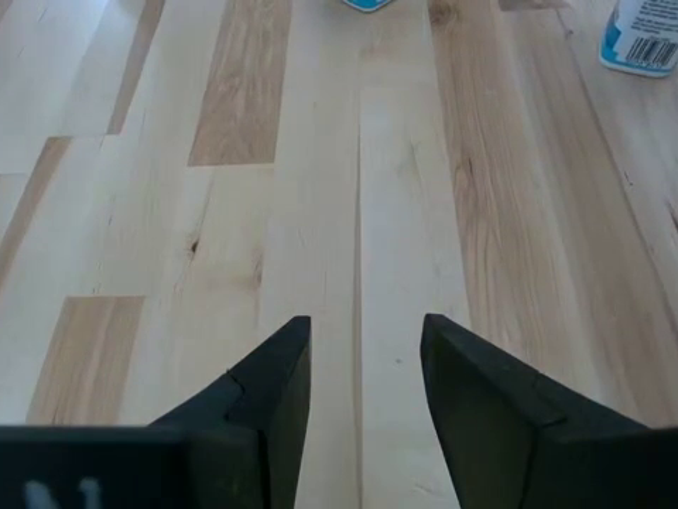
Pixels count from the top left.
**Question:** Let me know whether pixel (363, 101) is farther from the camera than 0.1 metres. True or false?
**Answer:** true

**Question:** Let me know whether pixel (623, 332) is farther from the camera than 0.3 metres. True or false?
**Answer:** false

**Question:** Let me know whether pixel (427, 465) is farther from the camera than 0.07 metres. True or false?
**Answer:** true

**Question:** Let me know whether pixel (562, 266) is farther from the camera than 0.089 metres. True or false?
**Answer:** true

